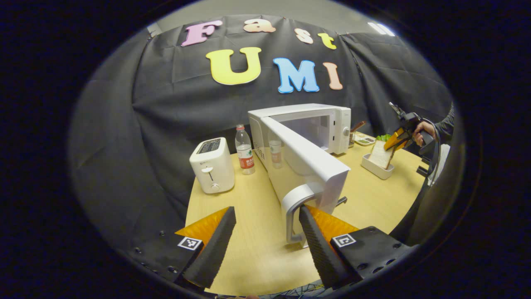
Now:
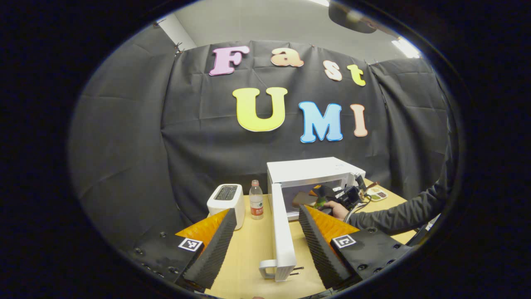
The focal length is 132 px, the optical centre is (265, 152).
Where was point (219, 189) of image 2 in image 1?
[200, 145]
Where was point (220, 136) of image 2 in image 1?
[195, 94]
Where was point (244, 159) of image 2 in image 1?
[222, 115]
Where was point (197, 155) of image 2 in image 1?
[172, 119]
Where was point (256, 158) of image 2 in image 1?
[235, 111]
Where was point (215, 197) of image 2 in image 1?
[198, 152]
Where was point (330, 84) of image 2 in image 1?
[302, 45]
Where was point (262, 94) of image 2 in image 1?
[236, 54]
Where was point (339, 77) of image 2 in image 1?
[310, 41]
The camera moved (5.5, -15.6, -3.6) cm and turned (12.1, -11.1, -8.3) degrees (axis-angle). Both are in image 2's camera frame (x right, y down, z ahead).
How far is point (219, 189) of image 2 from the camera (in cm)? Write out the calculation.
Match in image 1: (200, 145)
Lens distortion: too large to triangulate
Depth by eye ≈ 59.8 cm
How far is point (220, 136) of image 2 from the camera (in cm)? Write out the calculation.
Match in image 1: (195, 94)
Lens distortion: too large to triangulate
Depth by eye ≈ 76.2 cm
